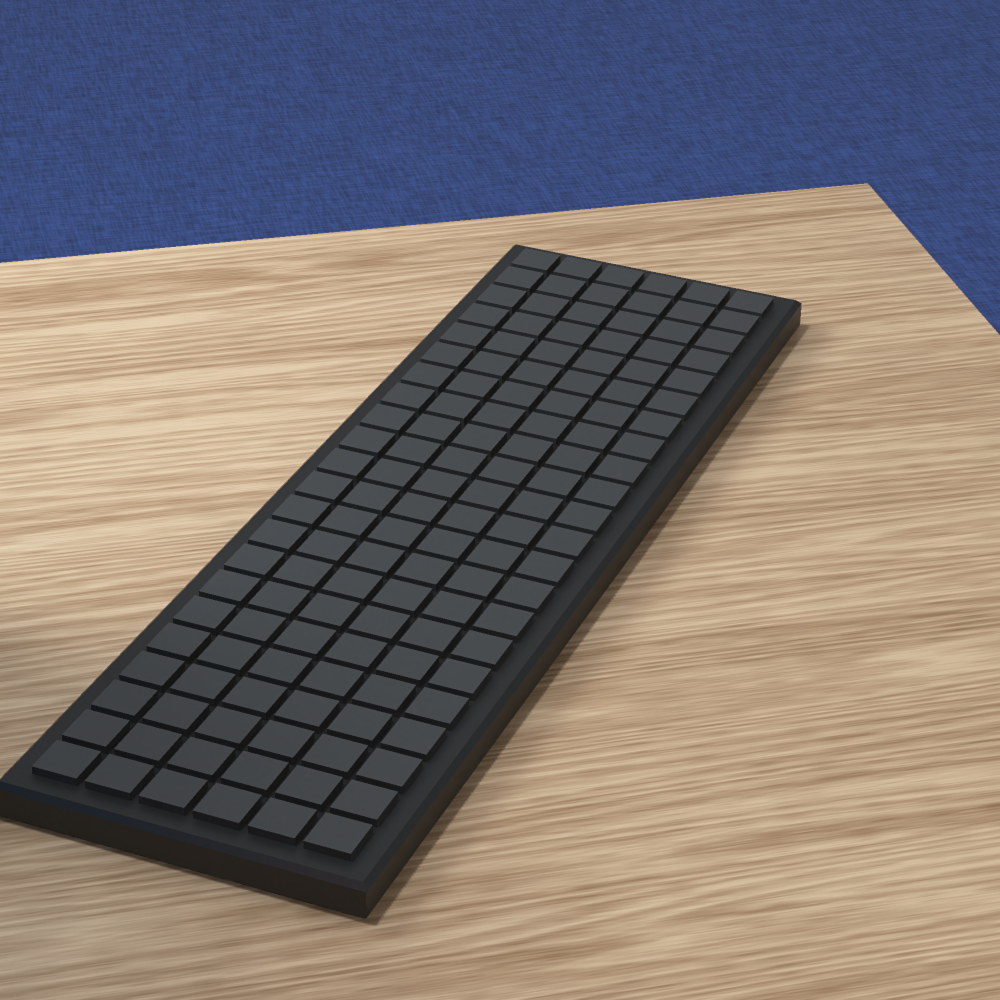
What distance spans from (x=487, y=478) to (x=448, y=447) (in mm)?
27

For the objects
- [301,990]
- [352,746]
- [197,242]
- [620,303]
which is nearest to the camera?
[301,990]

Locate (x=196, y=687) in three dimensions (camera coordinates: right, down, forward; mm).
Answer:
(-100, 62, 992)

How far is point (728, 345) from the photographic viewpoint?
121.1 centimetres

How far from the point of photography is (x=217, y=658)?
3.303ft

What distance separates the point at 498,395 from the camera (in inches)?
46.06

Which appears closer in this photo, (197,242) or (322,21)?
(197,242)

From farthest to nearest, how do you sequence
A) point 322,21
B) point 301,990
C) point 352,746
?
1. point 322,21
2. point 352,746
3. point 301,990

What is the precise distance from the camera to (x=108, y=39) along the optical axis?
11.229 feet

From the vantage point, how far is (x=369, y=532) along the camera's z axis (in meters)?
1.085

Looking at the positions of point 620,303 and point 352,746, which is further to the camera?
point 620,303

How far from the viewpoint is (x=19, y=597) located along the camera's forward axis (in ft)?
3.505

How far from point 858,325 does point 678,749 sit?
324 mm

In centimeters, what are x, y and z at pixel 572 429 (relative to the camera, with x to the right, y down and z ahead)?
(2.8, -2.7, 115.4)

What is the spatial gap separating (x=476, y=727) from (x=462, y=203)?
2117 mm

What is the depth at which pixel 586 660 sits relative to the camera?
41.01 inches

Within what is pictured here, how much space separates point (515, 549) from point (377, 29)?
8.084 feet

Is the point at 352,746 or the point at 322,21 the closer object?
the point at 352,746

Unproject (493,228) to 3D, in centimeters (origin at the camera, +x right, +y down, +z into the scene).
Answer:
(-0.3, -12.1, 134.0)

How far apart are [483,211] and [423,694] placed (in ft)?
6.849

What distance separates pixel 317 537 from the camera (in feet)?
3.528

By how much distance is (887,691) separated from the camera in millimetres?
1029

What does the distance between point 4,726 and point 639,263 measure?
424 mm
